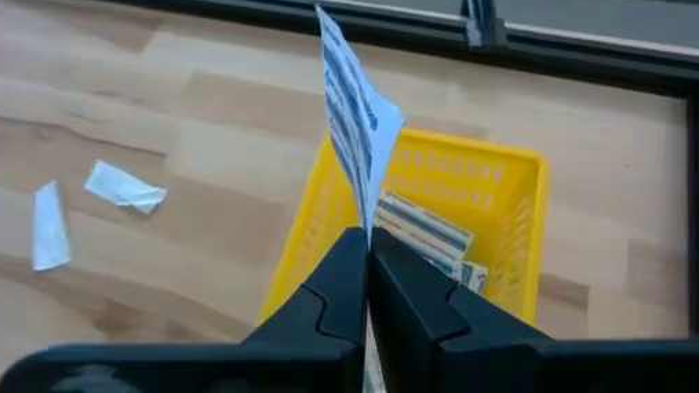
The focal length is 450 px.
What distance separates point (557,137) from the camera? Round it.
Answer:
I'd say 29 centimetres.
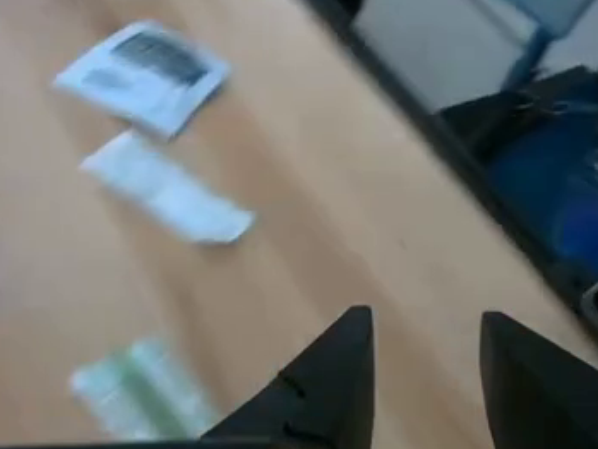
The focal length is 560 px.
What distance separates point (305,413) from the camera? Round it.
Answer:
I'd say 7 centimetres.
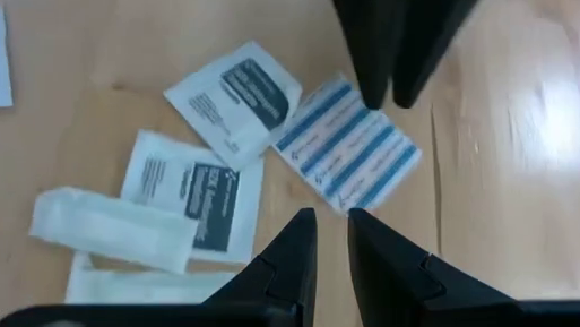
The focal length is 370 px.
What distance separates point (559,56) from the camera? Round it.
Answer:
I'd say 25 centimetres.
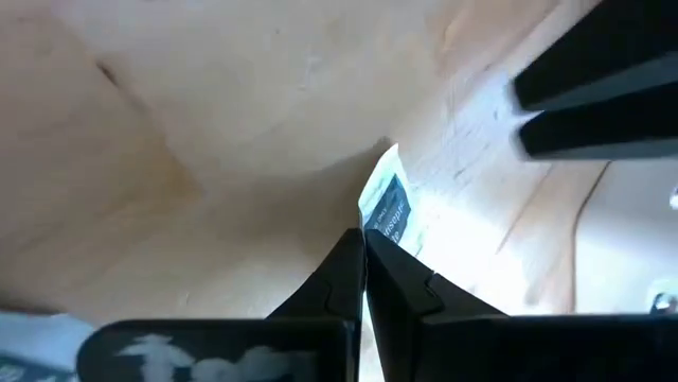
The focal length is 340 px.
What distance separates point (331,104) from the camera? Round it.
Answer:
I'd say 10 centimetres.
